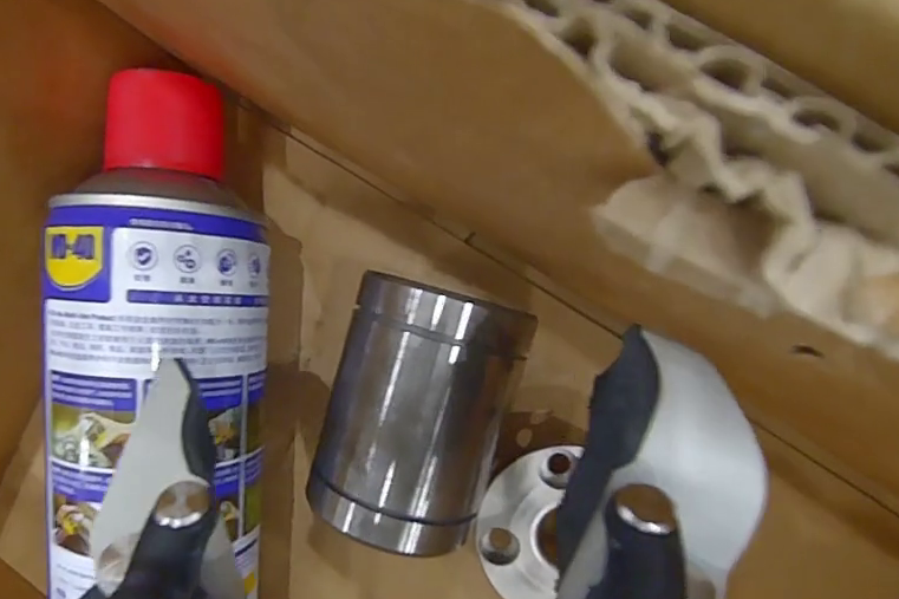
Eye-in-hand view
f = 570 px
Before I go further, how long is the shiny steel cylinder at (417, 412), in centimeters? 6.8
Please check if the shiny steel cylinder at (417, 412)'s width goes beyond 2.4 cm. Yes.
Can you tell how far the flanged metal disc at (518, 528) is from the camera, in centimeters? 16.5
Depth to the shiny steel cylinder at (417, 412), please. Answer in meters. 0.142
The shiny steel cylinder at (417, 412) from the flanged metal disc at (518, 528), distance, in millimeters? 53
